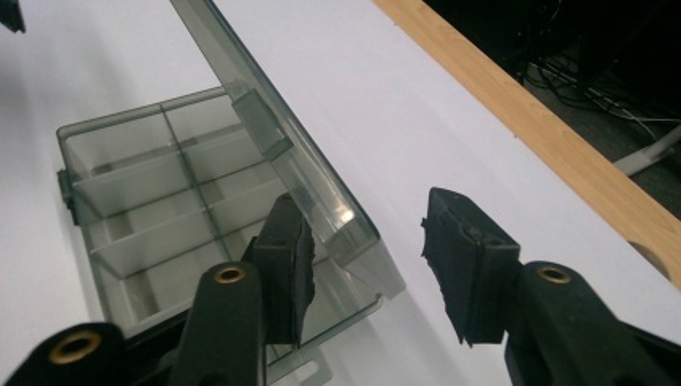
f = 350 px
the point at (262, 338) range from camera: 5.7 cm.
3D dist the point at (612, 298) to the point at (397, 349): 17.2 cm.
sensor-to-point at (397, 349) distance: 22.1 cm.
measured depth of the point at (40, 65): 30.3 cm.
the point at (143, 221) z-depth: 23.9 cm.
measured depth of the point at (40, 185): 24.3 cm.
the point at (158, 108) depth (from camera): 24.6 cm.
